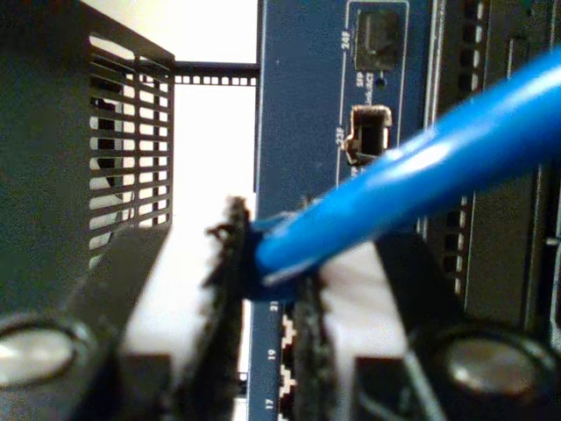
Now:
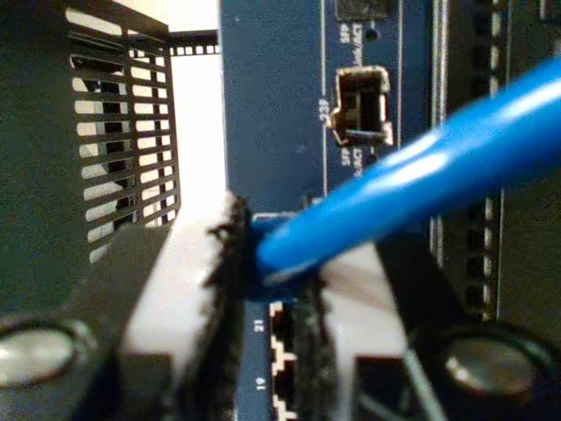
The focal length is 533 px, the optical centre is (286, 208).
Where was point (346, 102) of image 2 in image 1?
[355, 133]
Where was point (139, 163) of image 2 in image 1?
[139, 180]
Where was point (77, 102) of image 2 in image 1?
[92, 118]
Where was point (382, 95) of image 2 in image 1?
[386, 128]
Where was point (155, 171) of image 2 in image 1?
[150, 189]
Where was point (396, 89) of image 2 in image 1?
[396, 124]
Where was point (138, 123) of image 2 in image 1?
[140, 142]
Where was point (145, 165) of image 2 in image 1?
[143, 182]
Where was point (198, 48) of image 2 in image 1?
[195, 78]
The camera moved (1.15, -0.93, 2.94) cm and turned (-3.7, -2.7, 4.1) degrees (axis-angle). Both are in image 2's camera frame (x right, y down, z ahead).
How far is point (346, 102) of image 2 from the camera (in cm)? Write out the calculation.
Match in image 1: (355, 133)
Lens distortion: small
Without the rotation = (355, 133) rotated by (3.7, 2.7, -4.1) degrees = (375, 91)
Shift in x = 375 - 346 = 29 px
Pixels from centre = 375 - 286 = 89 px
Depth = (focal length * move right - pixels from centre * move ahead) / shift = (533 * 1.15 - 89 * 2.94) / 29 = (612.95 - 261.66) / 29 = 351.29 / 29 = 12.1 cm
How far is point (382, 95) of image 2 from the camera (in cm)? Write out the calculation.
Match in image 1: (386, 128)
Lens distortion: small
Without the rotation = (386, 128) rotated by (3.7, 2.7, -4.1) degrees = (406, 83)
Shift in x = 406 - 382 = 24 px
Pixels from centre = 406 - 286 = 120 px
Depth = (focal length * move right - pixels from centre * move ahead) / shift = (533 * 1.15 - 120 * 2.94) / 24 = (612.95 - 352.8) / 24 = 260.15 / 24 = 10.8 cm
